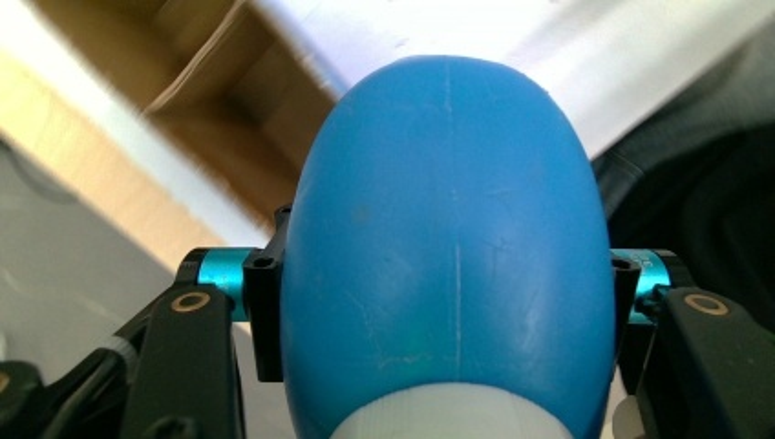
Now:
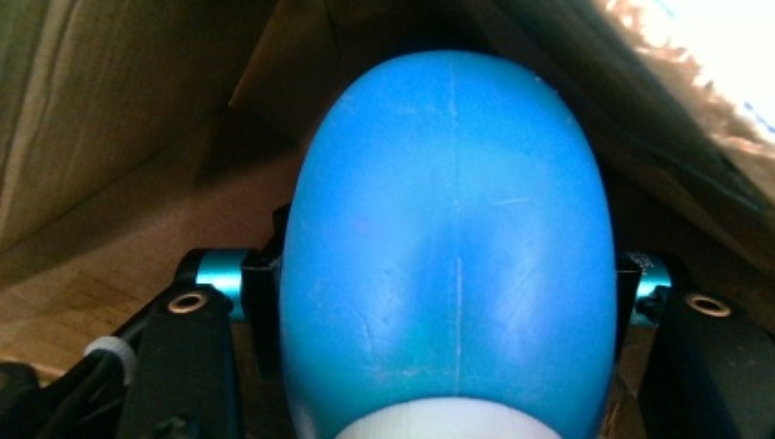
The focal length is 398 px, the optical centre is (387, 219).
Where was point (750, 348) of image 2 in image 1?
on the gripper
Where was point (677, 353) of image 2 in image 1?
on the gripper
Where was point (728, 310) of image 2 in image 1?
on the gripper
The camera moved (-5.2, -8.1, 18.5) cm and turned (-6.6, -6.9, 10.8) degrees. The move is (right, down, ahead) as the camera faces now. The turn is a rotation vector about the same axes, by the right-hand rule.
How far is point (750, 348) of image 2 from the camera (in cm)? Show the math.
Same point in image 1: it moves with the camera, so can't triangulate
Depth ≈ 6.2 cm
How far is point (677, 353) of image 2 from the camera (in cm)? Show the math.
Same point in image 1: it moves with the camera, so can't triangulate
Depth ≈ 6.4 cm
